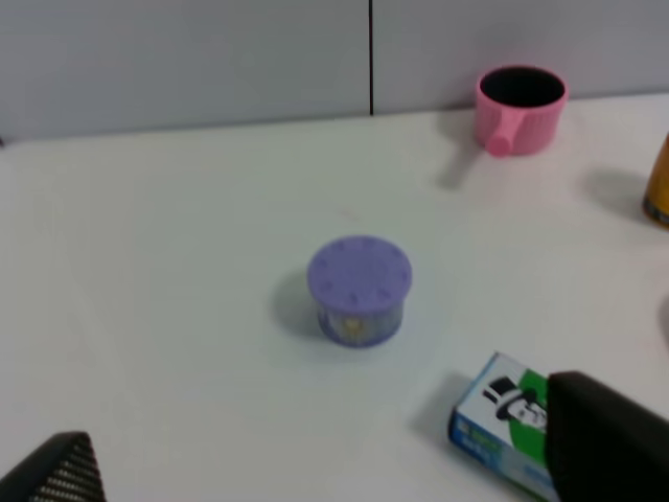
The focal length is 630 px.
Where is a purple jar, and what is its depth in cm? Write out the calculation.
Location: (360, 290)
Opposite edges: (359, 235), (359, 346)
Size in pixels = 346 - 235 = 111 px
Physical size ~ 8.5 cm
Depth = focal length * physical size / size in pixels = 630 * 8.5 / 111 = 48.2 cm
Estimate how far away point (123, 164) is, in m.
0.70
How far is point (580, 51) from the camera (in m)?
0.68
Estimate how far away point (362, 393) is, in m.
0.46
